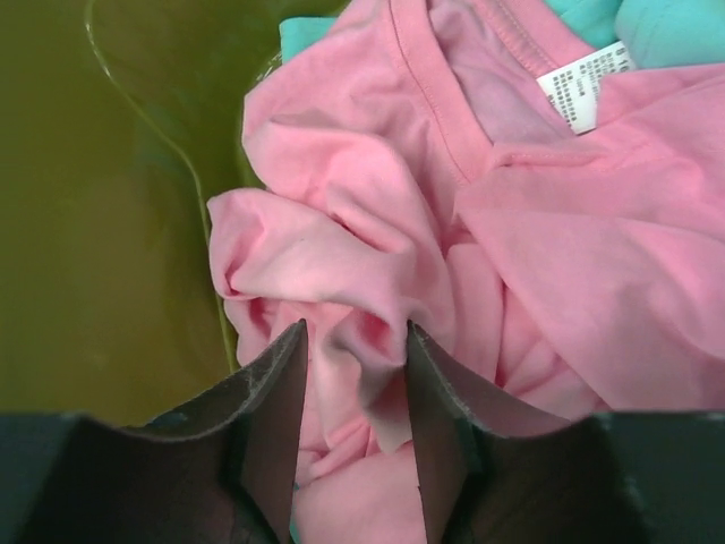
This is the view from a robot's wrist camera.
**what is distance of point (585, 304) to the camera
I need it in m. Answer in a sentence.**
It's about 0.152 m away.

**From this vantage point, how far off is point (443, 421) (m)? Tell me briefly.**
About 0.081 m from the camera.

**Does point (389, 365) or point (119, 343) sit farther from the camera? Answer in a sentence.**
It would be point (119, 343).

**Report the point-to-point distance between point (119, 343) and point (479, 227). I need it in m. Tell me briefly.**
Just about 0.159 m.

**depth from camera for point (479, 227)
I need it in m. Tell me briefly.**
0.171 m or so.

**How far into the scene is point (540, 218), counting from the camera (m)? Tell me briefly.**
Around 0.166 m.

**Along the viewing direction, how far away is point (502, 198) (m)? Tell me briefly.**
About 0.191 m from the camera.

